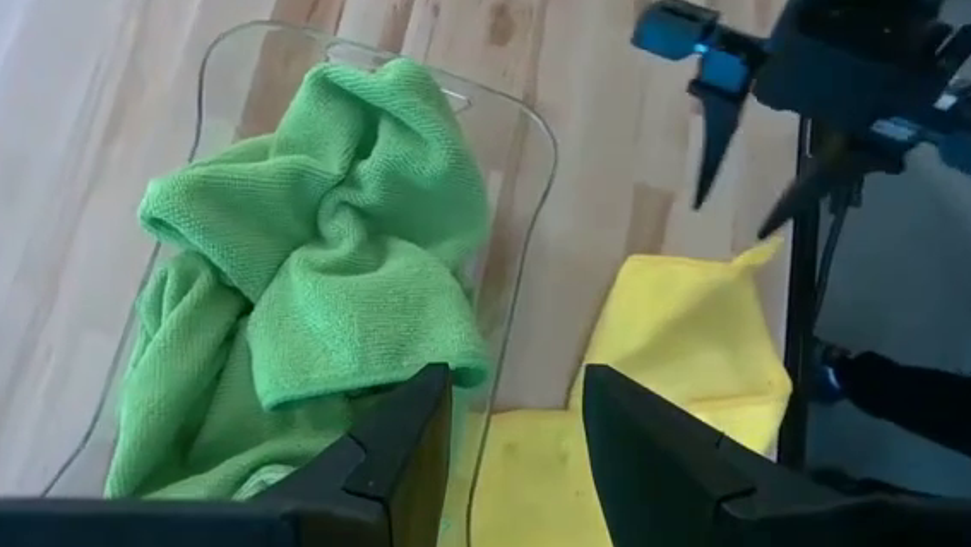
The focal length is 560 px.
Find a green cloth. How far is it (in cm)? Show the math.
Pixel: (303, 306)
Edge pixels: (152, 277), (460, 281)
Size in pixels = sqrt((460 - 152)^2 + (281 - 277)^2) = 308 px
True size ≈ 13.5 cm
Depth = focal length * true size / size in pixels = 560 * 13.5 / 308 = 24.5 cm
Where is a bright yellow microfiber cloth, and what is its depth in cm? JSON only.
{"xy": [680, 335], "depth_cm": 35.5}
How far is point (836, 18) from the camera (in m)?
0.24
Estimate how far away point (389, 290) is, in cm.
24.6
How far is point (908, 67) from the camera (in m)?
0.24
